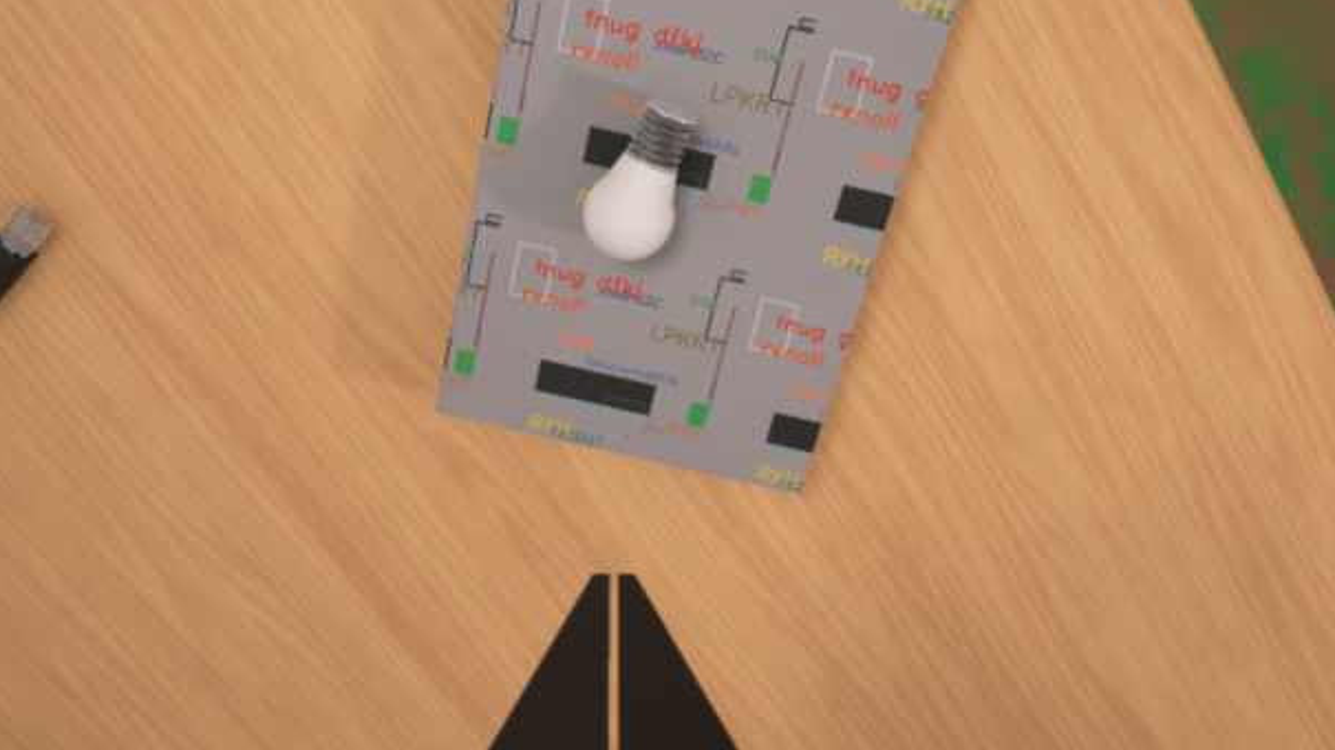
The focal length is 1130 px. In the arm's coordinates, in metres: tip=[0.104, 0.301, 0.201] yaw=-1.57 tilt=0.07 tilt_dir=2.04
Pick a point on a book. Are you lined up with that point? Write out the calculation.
Book: at (762, 173)
Going straight down, the gripper lands at: (656, 219)
Error right in the picture ≈ 0.033 m
Error up in the picture ≈ 0.008 m
Picture right, in the arm's axes = (cos(yaw), sin(yaw)) = (cos(-1.57), sin(-1.57)) = (0.001, -1.000)
Picture up, in the arm's axes = (-sin(yaw), cos(yaw)) = (1.000, 0.001)
Move = error right × picture right + error up × picture up = 0.033 × (0.001, -1.000) + 0.008 × (1.000, 0.001) = (0.008, -0.033) m
New position = tip + move = (0.104, 0.301) + (0.008, -0.033) = (0.112, 0.268) m
Distance to move = √(0.008² + (-0.033)²) = 0.034 m
Lined up (within 0.02 m)? 0.034 ≥ 0.02, so no
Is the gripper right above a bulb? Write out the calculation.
Bulb: at (641, 186)
Going straight down, the gripper lands at: (656, 219)
Error right in the picture ≈ -0.004 m
Error up in the picture ≈ 0.010 m
Picture right, in the arm's axes = (cos(yaw), sin(yaw)) = (cos(-1.57), sin(-1.57)) = (0.001, -1.000)
Picture up, in the arm's axes = (-sin(yaw), cos(yaw)) = (1.000, 0.001)
Move = error right × picture right + error up × picture up = -0.004 × (0.001, -1.000) + 0.010 × (1.000, 0.001) = (0.010, 0.004) m
New position = tip + move = (0.104, 0.301) + (0.010, 0.004) = (0.114, 0.305) m
Distance to move = √(0.010² + 0.004²) = 0.011 m
Lined up (within 0.02 m)? 0.011 < 0.02, so yes
